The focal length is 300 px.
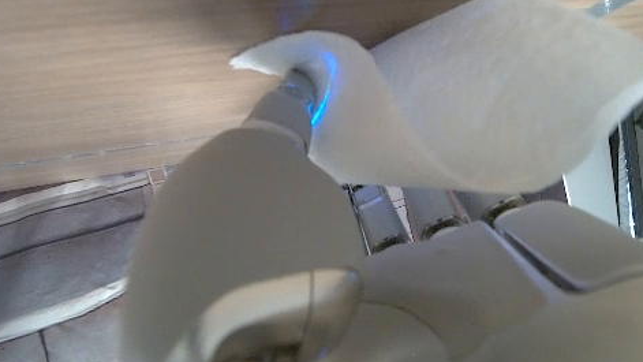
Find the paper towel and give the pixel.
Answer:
[490, 88]

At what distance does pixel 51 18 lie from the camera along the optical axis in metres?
0.08

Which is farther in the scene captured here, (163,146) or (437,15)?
(163,146)

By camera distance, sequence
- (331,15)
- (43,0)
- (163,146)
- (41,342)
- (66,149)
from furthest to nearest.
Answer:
(41,342) > (163,146) > (66,149) > (331,15) > (43,0)

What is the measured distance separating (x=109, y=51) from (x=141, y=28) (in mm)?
20

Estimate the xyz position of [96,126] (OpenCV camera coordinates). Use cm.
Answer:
(-13.5, -3.1, 19.6)

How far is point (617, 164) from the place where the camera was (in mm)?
1402

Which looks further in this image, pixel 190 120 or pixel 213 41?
pixel 190 120

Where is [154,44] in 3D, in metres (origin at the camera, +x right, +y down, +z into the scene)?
(-0.052, -0.040, 0.099)

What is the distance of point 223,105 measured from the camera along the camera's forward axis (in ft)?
0.62

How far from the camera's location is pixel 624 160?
137.4 cm

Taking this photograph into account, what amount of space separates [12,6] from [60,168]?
14.78 inches

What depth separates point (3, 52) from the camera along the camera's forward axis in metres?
0.09

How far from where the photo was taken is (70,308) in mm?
541

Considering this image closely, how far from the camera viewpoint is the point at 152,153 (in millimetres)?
364

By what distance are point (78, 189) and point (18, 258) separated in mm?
133

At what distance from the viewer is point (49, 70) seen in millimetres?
109
